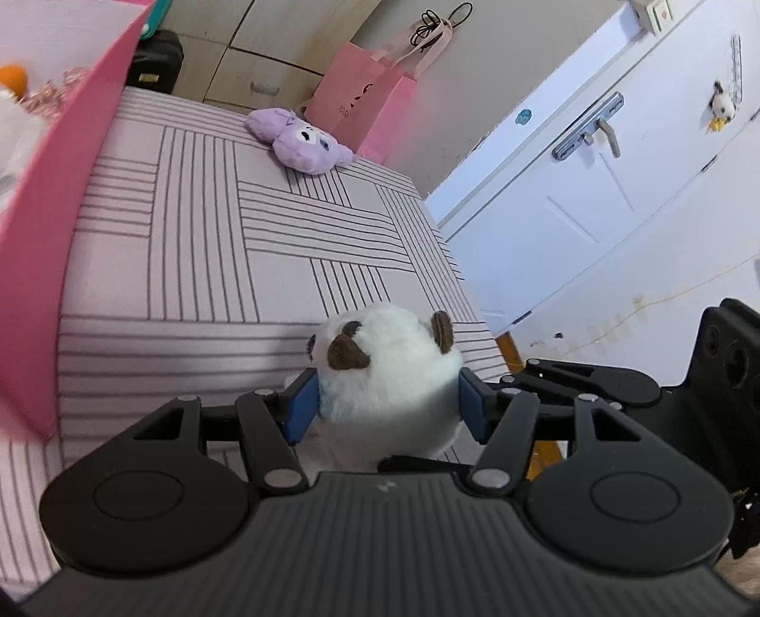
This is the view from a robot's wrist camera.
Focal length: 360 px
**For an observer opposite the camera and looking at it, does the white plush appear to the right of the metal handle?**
Yes

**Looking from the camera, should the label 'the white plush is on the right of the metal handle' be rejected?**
Yes

